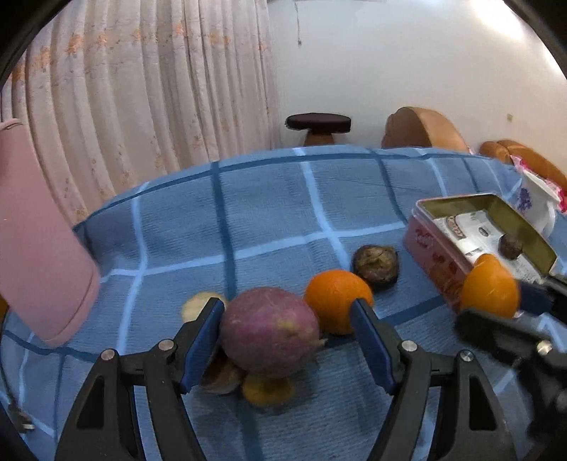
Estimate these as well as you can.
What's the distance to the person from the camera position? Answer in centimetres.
person not found

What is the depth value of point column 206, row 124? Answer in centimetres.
112.1

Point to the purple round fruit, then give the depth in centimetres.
column 270, row 330, 8.7 centimeters

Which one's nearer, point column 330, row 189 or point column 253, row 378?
point column 253, row 378

